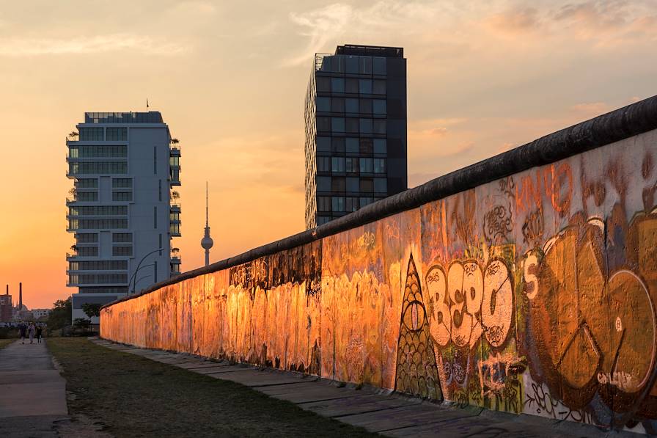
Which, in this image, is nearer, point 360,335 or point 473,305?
point 473,305

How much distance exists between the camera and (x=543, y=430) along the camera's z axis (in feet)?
25.8

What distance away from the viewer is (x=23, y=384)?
16594mm

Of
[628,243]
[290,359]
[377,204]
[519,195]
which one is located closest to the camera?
[628,243]

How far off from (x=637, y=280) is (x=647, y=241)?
1.22ft

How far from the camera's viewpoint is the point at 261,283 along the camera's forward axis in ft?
65.5

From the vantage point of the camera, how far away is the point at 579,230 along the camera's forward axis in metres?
7.73

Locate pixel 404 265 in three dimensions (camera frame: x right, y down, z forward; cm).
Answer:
(113, 69, 1184)

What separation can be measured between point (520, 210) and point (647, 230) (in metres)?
2.11

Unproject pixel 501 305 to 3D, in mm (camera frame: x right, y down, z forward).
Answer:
(1993, 994, 9102)

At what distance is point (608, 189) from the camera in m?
7.35

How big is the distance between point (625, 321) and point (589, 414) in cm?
98

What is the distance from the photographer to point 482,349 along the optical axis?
9.49m

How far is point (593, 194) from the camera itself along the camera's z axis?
7.55 metres

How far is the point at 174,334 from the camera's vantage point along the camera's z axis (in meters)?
32.2

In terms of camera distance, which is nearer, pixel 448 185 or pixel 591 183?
pixel 591 183

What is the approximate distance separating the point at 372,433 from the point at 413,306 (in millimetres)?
3208

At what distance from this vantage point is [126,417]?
10742 millimetres

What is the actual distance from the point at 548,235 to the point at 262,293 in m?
12.3

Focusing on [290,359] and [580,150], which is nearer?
[580,150]

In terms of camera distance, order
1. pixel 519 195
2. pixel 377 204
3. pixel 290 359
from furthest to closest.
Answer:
pixel 290 359 > pixel 377 204 > pixel 519 195

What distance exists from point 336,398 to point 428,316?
2.33 meters

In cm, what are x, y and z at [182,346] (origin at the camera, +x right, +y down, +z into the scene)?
(-554, 486, 3016)
